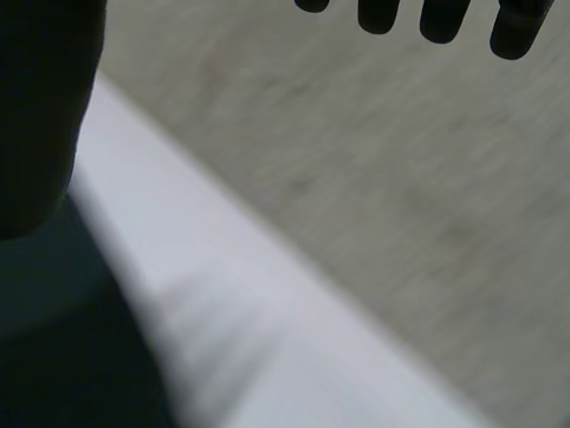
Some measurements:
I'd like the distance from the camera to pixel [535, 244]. 21.4 inches
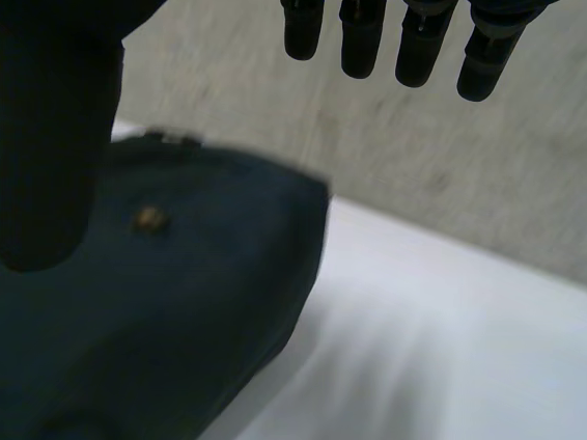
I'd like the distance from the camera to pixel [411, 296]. 15.5 inches
